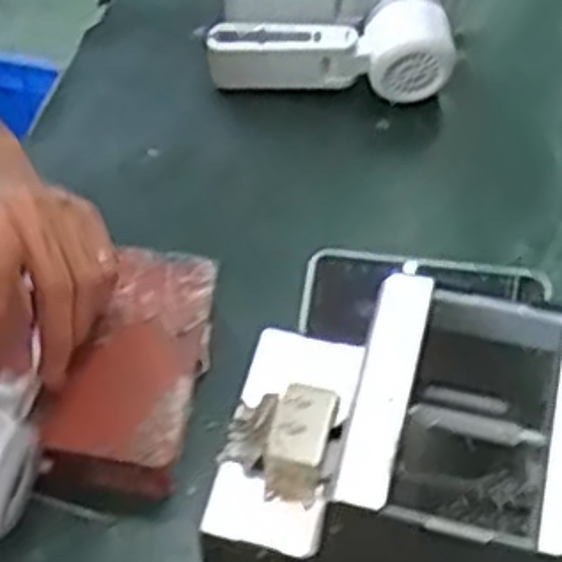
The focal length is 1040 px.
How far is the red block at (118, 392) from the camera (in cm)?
60.5
